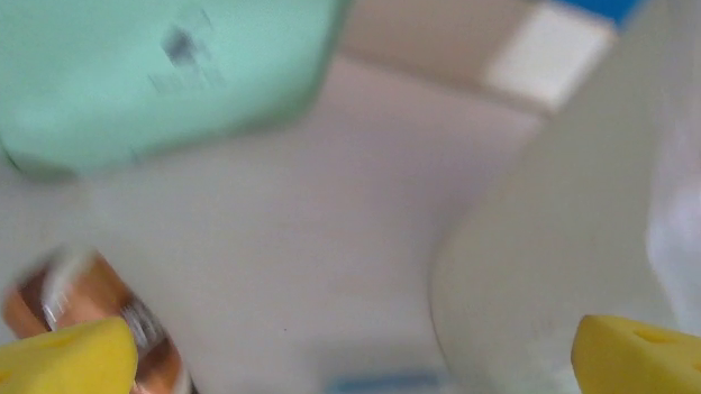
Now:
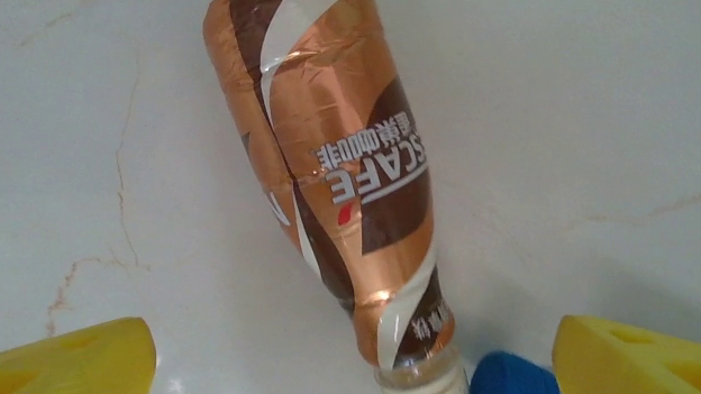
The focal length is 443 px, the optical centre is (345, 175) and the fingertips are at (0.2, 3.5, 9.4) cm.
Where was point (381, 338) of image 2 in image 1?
out of view
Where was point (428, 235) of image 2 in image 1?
[177, 364]
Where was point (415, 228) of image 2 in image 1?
[164, 362]
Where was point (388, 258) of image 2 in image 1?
[153, 383]
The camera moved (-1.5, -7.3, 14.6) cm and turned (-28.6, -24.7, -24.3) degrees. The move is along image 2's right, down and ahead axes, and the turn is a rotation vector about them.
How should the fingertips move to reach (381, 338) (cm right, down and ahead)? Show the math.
Match in image 1: out of view, so can't triangulate
Depth ~ 14.5 cm
Right of the camera = (x - centre x) * depth / focal length = (381 - 345) * 14.5 / 443 = 1.2 cm
Down from the camera = (y - centre y) * depth / focal length = (338 - 175) * 14.5 / 443 = 5.3 cm
From the fingertips = (right, down, depth) - fingertips = (1.2, 5.3, 14.5) - (0.2, 3.5, 9.4) = (1.0, 1.8, 5.1) cm
Between the fingers? no
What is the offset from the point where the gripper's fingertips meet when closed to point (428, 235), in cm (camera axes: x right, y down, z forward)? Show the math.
Match in image 1: (177, 364)
Lens distortion: small
With the camera's turn undone = (177, 364) rotated by (28.6, 24.7, 24.3) degrees = (367, 94)
Disparity in y = 94 - 235 = -141 px
Pixels from centre = 94 - 175 = -81 px
Depth = (focal length * move down - pixels from centre * move ahead) / disparity = (443 * (-7.3) - (-81) * 14.6) / (-141) = (-3233.9 - (-1182.6)) / (-141) = -2051.3 / (-141) = 14.5 cm
Right of the camera = (x - centre x) * depth / focal length = (428 - 345) * 14.5 / 443 = 2.7 cm
Down from the camera = (y - centre y) * depth / focal length = (235 - 175) * 14.5 / 443 = 2.0 cm
From the fingertips = (right, down, depth) - fingertips = (2.7, 2.0, 14.5) - (0.2, 3.5, 9.4) = (2.5, -1.5, 5.1) cm
Between the fingers? no
